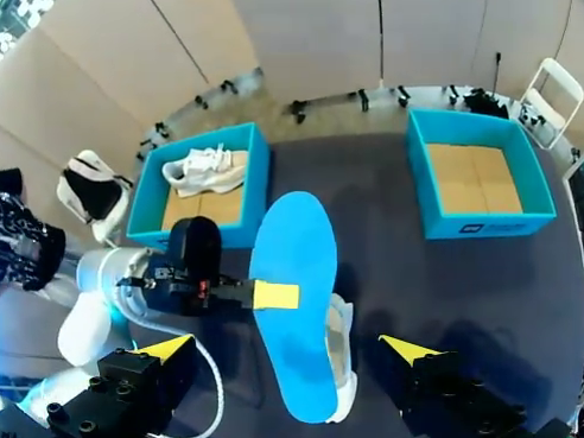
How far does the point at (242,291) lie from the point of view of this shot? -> Close to 21.6 centimetres.
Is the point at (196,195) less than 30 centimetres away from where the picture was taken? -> No.
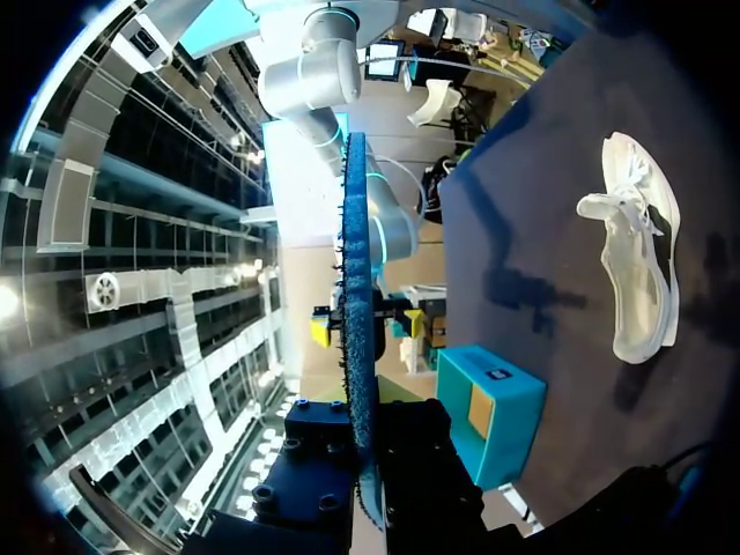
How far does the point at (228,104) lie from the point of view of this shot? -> Close to 443.7 centimetres.
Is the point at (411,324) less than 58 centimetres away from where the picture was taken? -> Yes.
